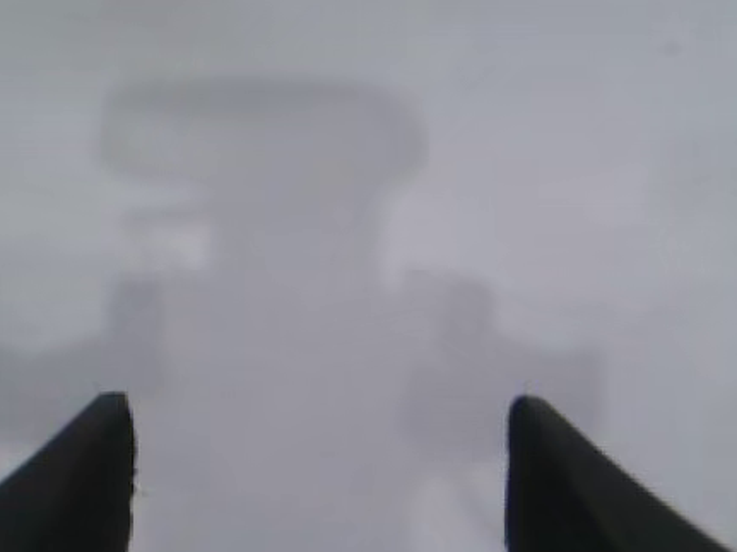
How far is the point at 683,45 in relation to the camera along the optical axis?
248mm

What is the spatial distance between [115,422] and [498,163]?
158 millimetres

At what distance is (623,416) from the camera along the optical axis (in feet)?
0.820

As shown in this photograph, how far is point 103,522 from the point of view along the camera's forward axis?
105 mm

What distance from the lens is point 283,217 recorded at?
0.236 metres

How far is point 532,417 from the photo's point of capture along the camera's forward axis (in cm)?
11.5

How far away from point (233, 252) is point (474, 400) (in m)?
0.078

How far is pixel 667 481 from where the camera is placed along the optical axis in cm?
25.2

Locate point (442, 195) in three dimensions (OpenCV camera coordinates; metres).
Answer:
(0.020, -0.022, 0.241)

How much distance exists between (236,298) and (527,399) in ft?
0.276

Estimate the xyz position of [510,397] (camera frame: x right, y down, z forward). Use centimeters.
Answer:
(3.9, 3.3, 24.6)

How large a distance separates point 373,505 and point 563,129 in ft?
0.379

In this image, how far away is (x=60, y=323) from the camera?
0.231 metres

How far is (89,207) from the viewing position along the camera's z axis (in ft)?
0.755

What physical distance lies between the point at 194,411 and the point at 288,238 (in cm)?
5.3

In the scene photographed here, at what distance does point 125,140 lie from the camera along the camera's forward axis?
0.231m

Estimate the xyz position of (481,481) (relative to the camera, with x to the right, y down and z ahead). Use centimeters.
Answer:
(3.1, 5.6, 24.6)

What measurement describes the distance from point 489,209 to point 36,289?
12.4 centimetres
